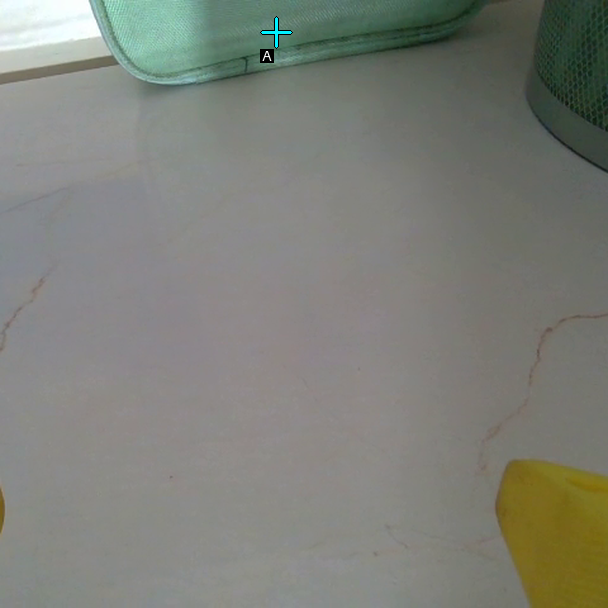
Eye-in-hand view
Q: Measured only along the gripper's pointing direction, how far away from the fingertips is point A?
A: About 0.29 m, forward only.
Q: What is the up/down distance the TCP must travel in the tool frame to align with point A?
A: About 0.09 m up.
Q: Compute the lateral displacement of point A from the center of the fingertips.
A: Best guess: 0.02 m to the right.
